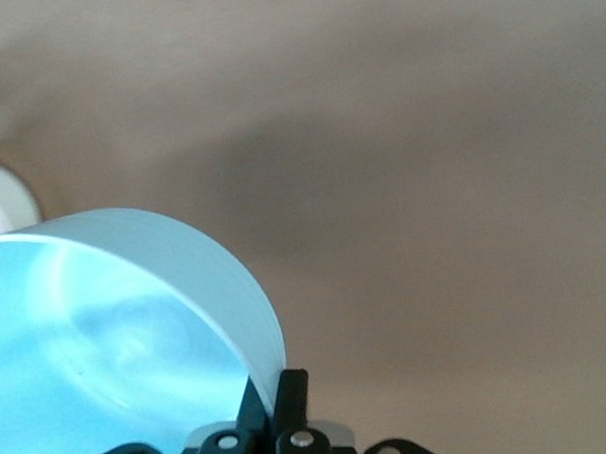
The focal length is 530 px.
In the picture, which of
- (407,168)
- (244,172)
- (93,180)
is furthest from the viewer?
(93,180)

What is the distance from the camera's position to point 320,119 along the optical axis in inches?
13.95

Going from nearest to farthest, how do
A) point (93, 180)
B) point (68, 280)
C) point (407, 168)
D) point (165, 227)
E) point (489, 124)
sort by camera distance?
point (165, 227)
point (68, 280)
point (489, 124)
point (407, 168)
point (93, 180)

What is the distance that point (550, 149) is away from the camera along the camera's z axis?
31.5cm

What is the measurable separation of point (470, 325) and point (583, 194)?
12.7 centimetres

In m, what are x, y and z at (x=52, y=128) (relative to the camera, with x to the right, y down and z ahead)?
(-0.206, -0.081, 0.433)

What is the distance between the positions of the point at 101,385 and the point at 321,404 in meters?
0.302

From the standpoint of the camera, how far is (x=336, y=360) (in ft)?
1.476

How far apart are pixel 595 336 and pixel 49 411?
340 millimetres

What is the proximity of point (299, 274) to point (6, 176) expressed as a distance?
267 millimetres

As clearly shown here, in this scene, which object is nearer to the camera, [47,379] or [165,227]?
[165,227]

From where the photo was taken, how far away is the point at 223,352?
191 mm

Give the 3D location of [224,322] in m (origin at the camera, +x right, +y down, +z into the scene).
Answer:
(-0.020, 0.024, 0.134)

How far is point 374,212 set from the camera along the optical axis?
1.228 feet

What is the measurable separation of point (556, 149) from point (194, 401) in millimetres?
251

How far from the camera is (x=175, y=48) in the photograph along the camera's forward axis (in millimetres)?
365

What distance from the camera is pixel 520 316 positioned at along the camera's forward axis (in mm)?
375

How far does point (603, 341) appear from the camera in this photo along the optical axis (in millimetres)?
363

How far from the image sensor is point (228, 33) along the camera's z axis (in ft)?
1.138

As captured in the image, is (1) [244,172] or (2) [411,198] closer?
(2) [411,198]

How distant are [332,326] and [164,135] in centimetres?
20.2

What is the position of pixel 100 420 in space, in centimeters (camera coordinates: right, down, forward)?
(-7.6, 7.3, 20.2)

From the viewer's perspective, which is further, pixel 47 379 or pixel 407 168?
pixel 407 168
